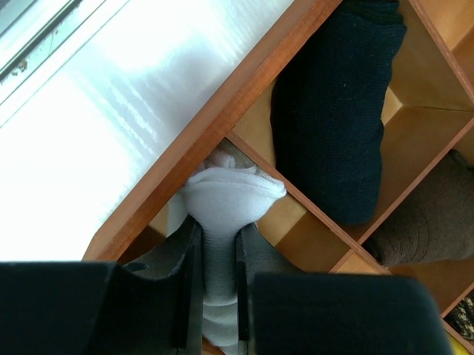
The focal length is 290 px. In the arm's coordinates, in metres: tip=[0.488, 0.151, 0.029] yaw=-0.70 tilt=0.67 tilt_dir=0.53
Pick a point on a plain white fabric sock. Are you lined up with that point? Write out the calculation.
Plain white fabric sock: pixel (229, 194)
Where the gripper would land if lowered straight down: (218, 204)
Offset right in the picture ≈ -0.005 m, ignoring height (the point only appears right of the landing spot because of the viewpoint)
Offset up in the picture ≈ 0.021 m
Picture right, in the arm's axes = (cos(yaw), sin(yaw)) = (cos(-0.70), sin(-0.70)) = (0.765, -0.644)
Picture up, in the arm's axes = (-sin(yaw), cos(yaw)) = (0.644, 0.765)
Move = offset right * picture right + offset up * picture up = -0.005 * (0.765, -0.644) + 0.021 * (0.644, 0.765) = (0.010, 0.019) m
Target = tip + move = (0.488, 0.151) + (0.010, 0.019) = (0.498, 0.170) m
Length of the move = sqrt(0.010^2 + 0.019^2) = 0.021 m
Lined up (within 0.02 m)? 0.021 >= 0.02, so no
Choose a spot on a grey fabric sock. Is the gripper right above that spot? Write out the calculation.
Grey fabric sock: pixel (430, 228)
Where the gripper would land if lowered straight down: (218, 204)
Offset right in the picture ≈ 0.098 m
Offset up in the picture ≈ -0.003 m
Picture right, in the arm's axes = (cos(yaw), sin(yaw)) = (cos(-0.70), sin(-0.70)) = (0.765, -0.644)
Picture up, in the arm's axes = (-sin(yaw), cos(yaw)) = (0.644, 0.765)
Move = offset right * picture right + offset up * picture up = 0.098 * (0.765, -0.644) + (-0.003) * (0.644, 0.765) = (0.073, -0.065) m
Target = tip + move = (0.488, 0.151) + (0.073, -0.065) = (0.561, 0.086) m
Length of the move = sqrt(0.073^2 + (-0.065)^2) = 0.098 m
Lined up (within 0.02 m)? 0.098 >= 0.02, so no
